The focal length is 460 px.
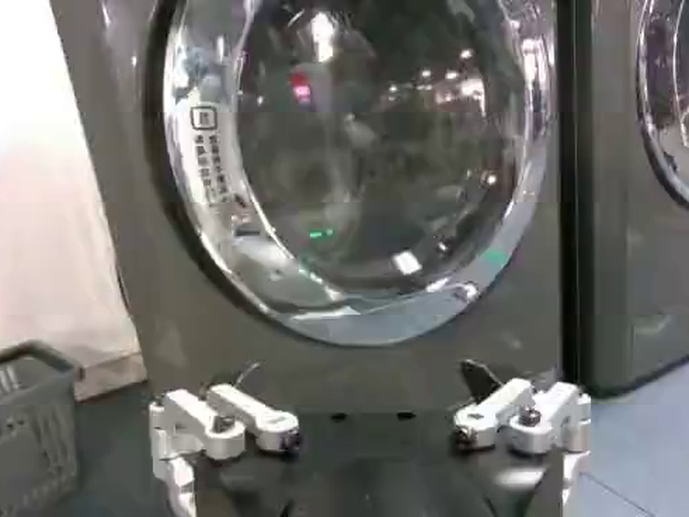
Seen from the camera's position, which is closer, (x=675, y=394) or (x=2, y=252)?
(x=675, y=394)

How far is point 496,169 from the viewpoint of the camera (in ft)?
2.09

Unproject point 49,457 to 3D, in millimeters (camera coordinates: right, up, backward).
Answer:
(-527, -355, -818)

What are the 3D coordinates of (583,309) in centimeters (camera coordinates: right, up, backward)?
(43.4, -9.3, -83.7)

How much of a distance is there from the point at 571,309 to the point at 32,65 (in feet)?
4.25

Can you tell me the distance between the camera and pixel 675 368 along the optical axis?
94.1 cm

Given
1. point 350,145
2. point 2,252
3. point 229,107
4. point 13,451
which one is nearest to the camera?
point 229,107

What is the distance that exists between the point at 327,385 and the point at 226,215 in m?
0.27

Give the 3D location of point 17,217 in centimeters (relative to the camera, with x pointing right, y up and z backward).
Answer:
(-77.9, 9.9, -109.7)

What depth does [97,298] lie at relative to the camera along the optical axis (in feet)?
4.00

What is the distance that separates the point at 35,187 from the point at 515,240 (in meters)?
1.10

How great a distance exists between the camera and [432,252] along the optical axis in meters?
0.64

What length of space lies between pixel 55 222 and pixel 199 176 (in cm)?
89.5

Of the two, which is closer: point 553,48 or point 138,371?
point 553,48

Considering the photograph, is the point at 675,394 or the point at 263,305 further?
the point at 675,394

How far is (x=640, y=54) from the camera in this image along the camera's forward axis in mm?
736

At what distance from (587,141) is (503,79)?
0.23 meters

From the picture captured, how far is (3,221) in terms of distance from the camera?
1080mm

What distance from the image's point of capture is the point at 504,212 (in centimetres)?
62.2

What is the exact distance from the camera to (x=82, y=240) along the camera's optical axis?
3.910ft

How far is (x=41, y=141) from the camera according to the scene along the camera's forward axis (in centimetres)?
111.4

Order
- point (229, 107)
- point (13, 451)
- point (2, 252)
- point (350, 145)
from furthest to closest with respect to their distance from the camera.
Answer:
point (2, 252) → point (13, 451) → point (350, 145) → point (229, 107)

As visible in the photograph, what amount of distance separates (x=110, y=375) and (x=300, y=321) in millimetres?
951
